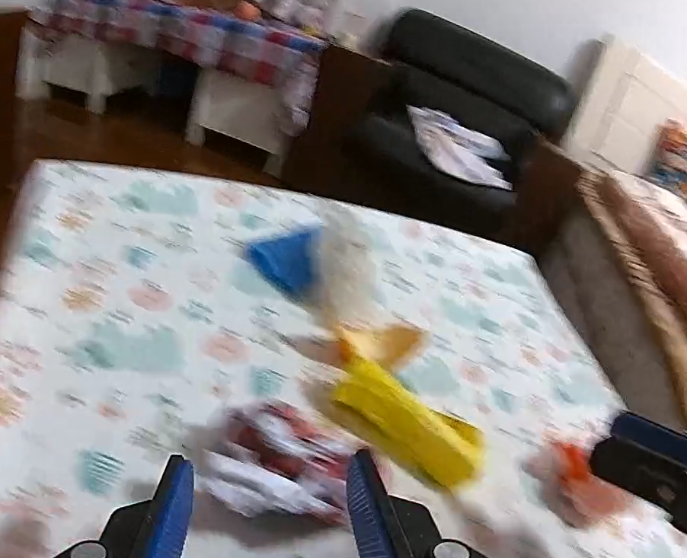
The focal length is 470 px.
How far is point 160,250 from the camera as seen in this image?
1.021 ft

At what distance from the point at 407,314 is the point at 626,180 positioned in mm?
1383

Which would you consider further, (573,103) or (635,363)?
(573,103)

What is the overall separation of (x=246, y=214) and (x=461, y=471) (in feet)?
0.865

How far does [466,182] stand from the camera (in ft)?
4.526

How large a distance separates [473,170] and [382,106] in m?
0.407

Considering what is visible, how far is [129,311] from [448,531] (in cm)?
21.8

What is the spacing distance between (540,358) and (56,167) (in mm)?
446

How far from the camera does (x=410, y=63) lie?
1785 millimetres

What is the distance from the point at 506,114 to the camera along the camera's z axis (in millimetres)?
1726

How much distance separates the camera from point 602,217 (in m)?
1.152

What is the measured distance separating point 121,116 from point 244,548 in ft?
6.643

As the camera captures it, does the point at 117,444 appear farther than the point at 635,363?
No

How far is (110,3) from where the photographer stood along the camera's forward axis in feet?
4.787

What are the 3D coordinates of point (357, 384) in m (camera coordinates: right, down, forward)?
(0.008, 0.055, 0.246)

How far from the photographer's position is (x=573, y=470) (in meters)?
0.264

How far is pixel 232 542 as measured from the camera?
170 mm

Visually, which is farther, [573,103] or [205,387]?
[573,103]

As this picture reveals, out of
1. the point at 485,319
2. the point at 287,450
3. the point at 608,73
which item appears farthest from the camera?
the point at 608,73

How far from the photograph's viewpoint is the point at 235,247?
34.8cm

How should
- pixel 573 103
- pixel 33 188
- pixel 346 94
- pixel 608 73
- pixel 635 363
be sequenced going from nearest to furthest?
pixel 33 188, pixel 635 363, pixel 346 94, pixel 608 73, pixel 573 103

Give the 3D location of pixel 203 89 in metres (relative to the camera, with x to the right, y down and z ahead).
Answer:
(-0.493, -0.726, 1.608)

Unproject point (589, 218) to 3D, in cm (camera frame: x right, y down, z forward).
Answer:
(72.6, -19.5, 123.8)
